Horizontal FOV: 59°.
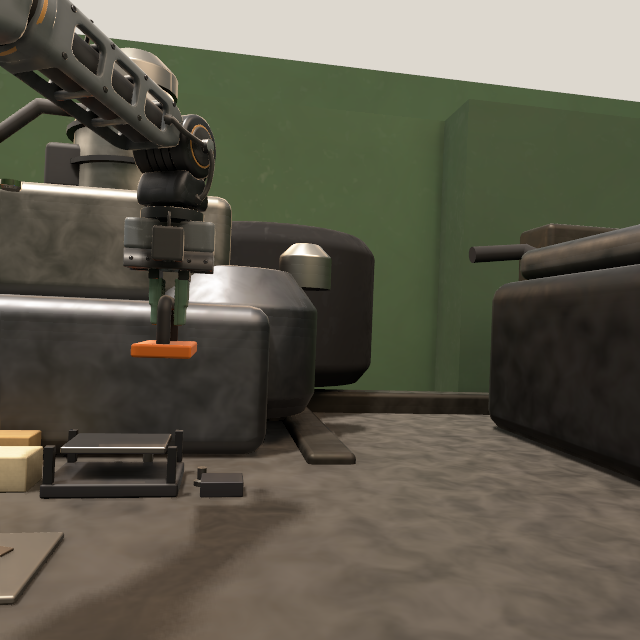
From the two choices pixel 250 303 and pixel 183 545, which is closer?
pixel 183 545

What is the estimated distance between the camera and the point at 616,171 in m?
2.35

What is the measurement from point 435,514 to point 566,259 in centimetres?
71.9

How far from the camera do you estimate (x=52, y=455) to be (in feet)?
2.45

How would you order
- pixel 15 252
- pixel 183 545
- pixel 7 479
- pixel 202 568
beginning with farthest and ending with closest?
pixel 15 252, pixel 7 479, pixel 183 545, pixel 202 568

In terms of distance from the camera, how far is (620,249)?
1052 millimetres

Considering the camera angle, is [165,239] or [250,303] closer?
[165,239]

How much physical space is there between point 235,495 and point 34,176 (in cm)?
191.0

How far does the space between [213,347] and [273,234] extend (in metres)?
0.53

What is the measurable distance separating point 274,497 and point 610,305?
0.68 metres

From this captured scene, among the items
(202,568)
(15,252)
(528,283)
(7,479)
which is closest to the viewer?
(202,568)

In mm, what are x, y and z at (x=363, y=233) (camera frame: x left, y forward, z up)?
(-188, 2423, 374)

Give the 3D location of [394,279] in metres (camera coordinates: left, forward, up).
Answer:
(-0.325, 2.445, 0.177)

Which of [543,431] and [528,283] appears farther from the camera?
[528,283]

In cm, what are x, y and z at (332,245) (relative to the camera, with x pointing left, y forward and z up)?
(-3.4, 151.1, 20.1)

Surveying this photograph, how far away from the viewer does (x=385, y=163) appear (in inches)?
96.12

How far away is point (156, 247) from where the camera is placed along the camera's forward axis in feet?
1.93

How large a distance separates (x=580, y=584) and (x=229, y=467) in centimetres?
57.2

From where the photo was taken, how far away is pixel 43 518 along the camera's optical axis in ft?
2.22

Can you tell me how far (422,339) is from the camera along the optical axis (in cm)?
246.5

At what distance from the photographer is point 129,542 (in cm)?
61.5

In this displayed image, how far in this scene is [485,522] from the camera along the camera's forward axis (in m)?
0.73

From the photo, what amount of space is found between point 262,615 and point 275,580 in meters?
0.07
